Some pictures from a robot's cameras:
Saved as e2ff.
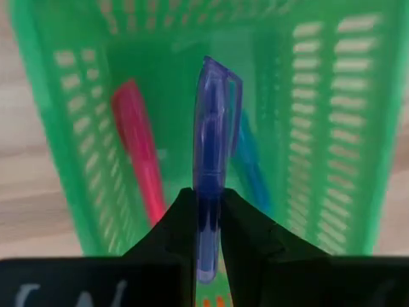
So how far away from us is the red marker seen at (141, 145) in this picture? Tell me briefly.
It's 13.3 centimetres away.
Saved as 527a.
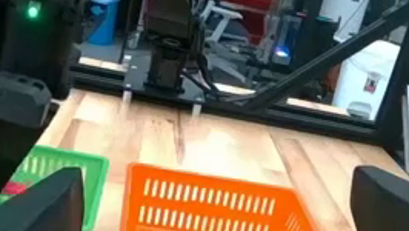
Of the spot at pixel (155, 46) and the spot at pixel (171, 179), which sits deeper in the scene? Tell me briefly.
The spot at pixel (155, 46).
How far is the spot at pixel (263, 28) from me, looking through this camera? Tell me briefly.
Around 389.8 centimetres.
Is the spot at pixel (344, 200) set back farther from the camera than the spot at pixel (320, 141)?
no
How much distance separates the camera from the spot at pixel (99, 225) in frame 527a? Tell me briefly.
Looks like 43.2 centimetres.
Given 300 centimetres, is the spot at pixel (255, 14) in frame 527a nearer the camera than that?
no
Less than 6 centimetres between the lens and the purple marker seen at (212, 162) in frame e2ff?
no
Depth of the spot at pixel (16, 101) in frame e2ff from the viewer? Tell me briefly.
Roughly 12.3 centimetres from the viewpoint.
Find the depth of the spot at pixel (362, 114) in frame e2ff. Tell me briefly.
The depth is 10.8 centimetres.
